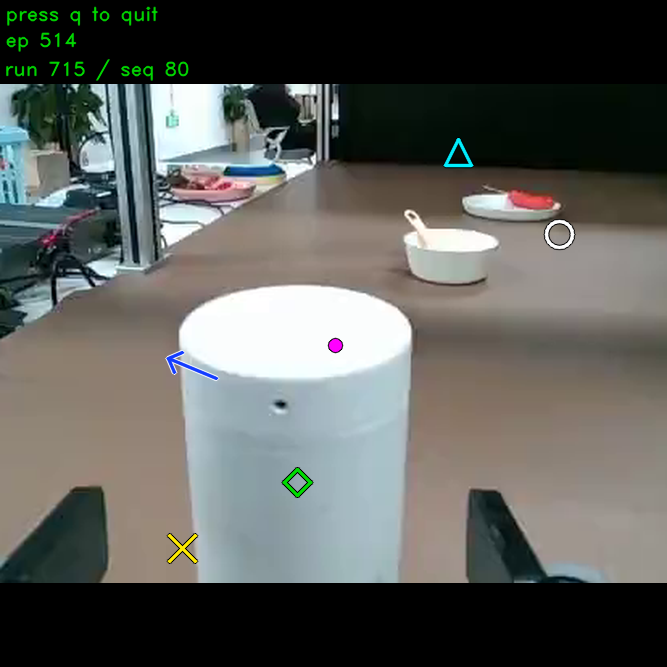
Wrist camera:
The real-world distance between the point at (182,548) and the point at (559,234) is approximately 33.9 inches.
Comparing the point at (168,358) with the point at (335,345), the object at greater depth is the point at (168,358).
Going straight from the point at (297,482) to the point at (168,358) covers 17.9 inches.
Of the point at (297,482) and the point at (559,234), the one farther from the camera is the point at (559,234).
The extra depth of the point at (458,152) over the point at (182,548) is 58.2 inches.
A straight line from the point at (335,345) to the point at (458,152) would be 70.7 inches long.
